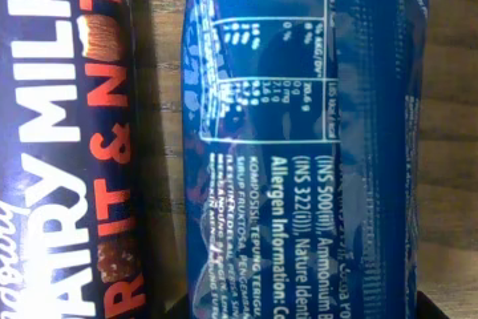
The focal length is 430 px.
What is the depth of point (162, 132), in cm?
10.1
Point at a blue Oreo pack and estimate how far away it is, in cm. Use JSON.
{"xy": [304, 32], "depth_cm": 6.0}
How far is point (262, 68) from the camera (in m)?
0.060
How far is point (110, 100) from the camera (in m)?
0.084
